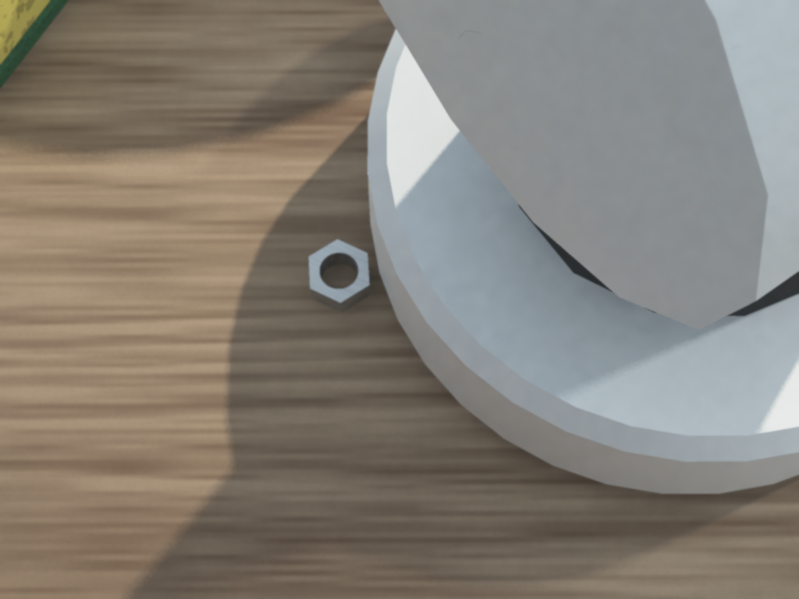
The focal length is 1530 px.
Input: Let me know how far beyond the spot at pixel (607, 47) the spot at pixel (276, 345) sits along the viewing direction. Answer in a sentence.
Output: The difference in camera distance, the spot at pixel (276, 345) minus the spot at pixel (607, 47), is 5.9 in.
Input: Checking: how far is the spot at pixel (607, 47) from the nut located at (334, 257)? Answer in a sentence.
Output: Measured point to point, the spot at pixel (607, 47) and the nut located at (334, 257) are 6.2 in apart.
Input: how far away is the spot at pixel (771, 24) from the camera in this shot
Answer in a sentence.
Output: In this image, the depth of the spot at pixel (771, 24) is roughly 6.3 in.
